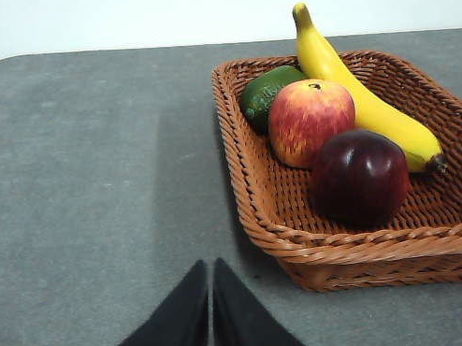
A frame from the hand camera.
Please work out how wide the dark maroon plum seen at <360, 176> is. Around 6.2 centimetres, I'd say.
